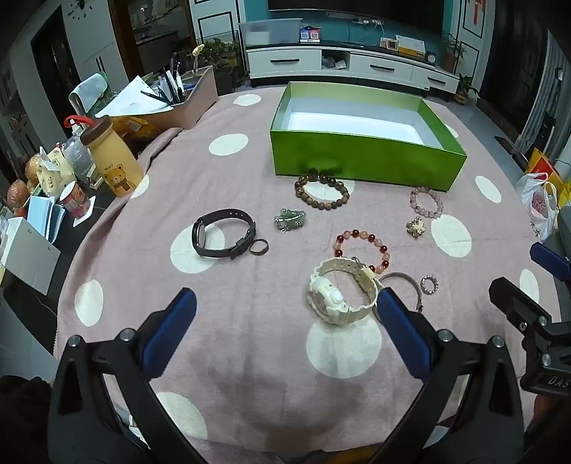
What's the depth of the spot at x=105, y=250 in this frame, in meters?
Around 0.241 m.
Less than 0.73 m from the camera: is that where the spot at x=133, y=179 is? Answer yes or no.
Yes.
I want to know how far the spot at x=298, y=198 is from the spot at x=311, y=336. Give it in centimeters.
Around 16.7 cm.
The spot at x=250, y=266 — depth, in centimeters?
Around 22.8 cm.
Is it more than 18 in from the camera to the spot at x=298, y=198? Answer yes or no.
No.
